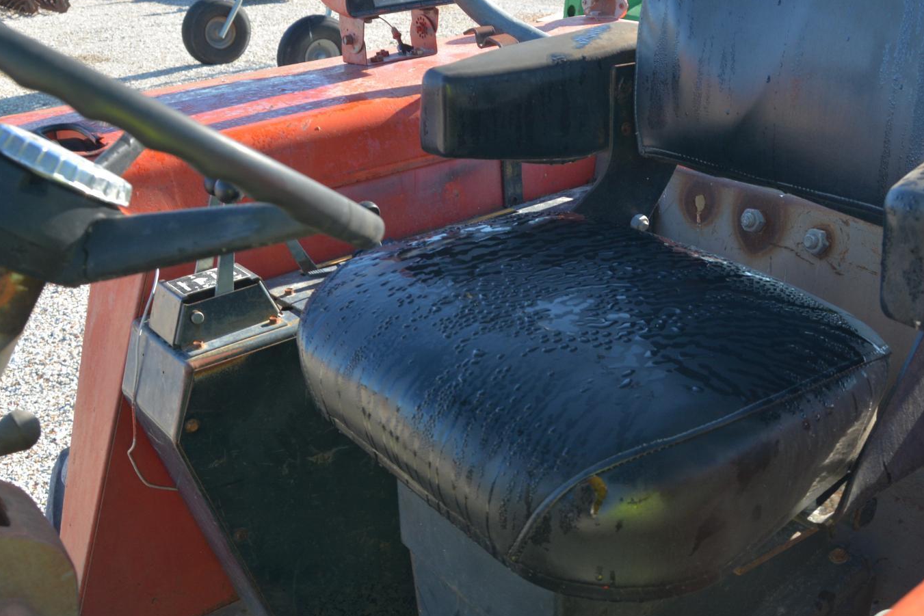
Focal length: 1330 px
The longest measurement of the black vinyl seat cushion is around 50.6 cm.
